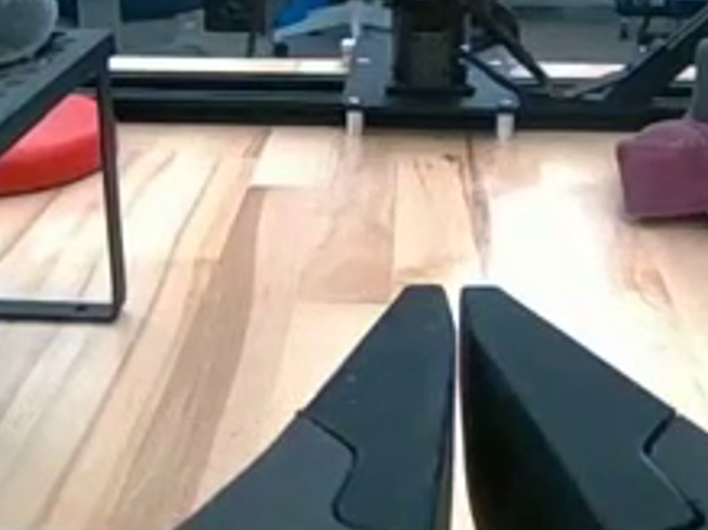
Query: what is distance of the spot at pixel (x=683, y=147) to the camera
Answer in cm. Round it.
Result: 59 centimetres
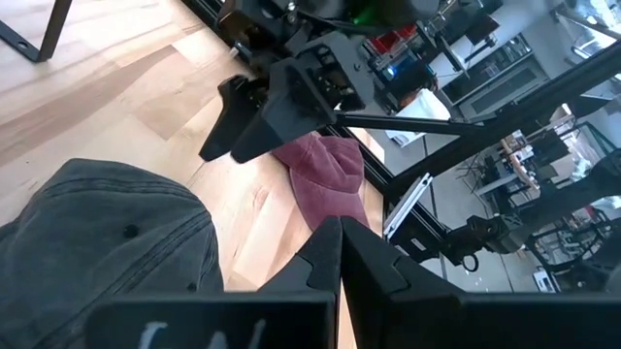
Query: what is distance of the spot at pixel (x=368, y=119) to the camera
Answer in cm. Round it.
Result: 60 centimetres
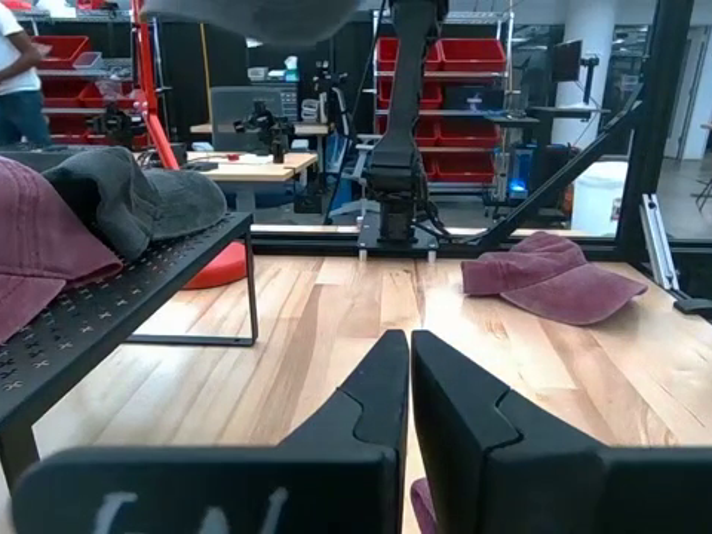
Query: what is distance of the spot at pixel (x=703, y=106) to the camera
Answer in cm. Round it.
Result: 466 centimetres
